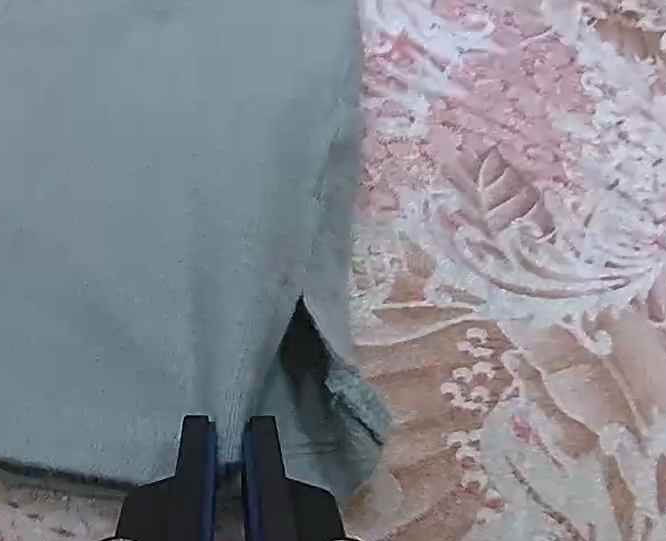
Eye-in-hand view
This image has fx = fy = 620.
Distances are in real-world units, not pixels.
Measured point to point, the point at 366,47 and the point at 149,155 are 11 centimeters apart.
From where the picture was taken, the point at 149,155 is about 19 centimeters away.
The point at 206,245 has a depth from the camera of 17 centimeters.
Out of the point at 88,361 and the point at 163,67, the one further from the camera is the point at 163,67.
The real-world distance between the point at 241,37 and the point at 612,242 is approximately 16 centimeters.
